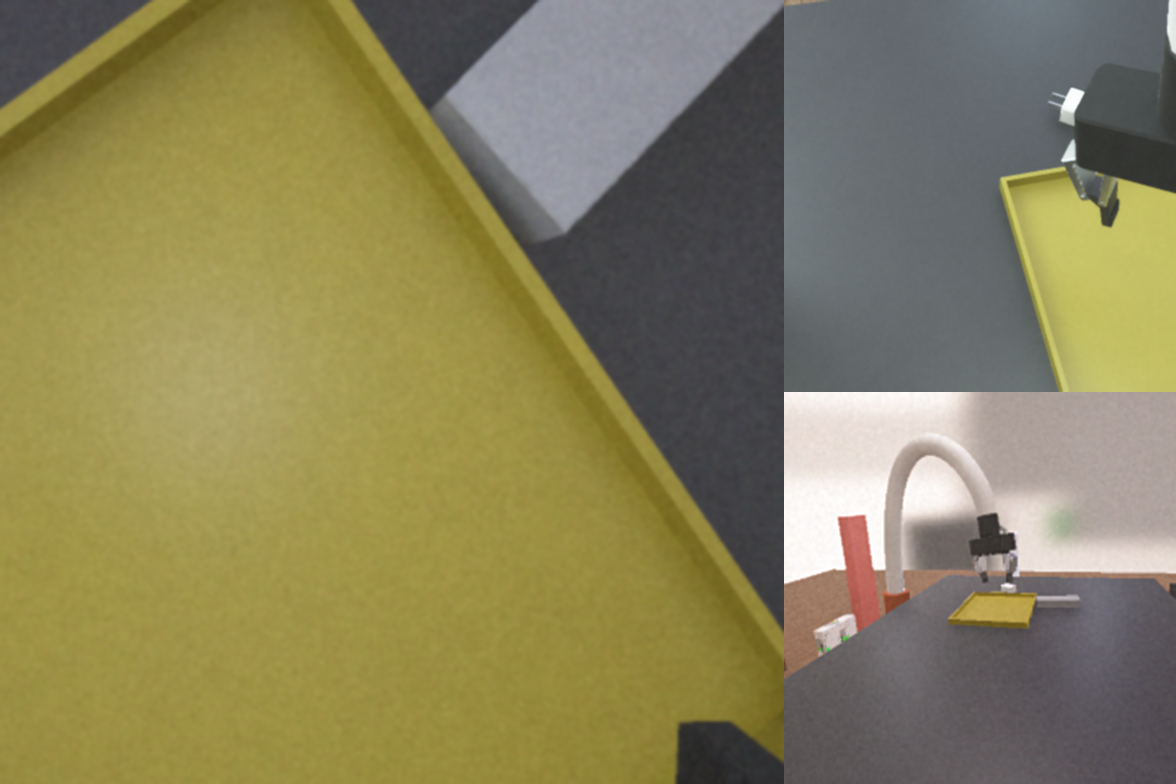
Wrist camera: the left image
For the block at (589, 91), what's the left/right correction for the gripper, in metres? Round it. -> 0.06 metres to the right
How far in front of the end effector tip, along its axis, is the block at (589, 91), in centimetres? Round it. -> 7 centimetres
